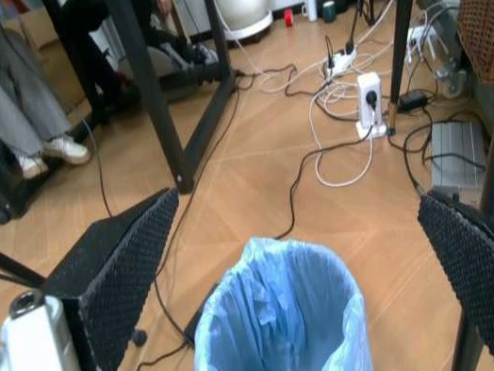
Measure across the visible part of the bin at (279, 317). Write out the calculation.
Physical span ≈ 25.1 cm
Opposite edges: (197, 317), (366, 318)
Span in the image = √((366 - 197)² + (318 - 317)²) = 169 px
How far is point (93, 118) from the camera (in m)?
1.83
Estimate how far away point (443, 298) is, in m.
0.65
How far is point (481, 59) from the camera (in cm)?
89.0
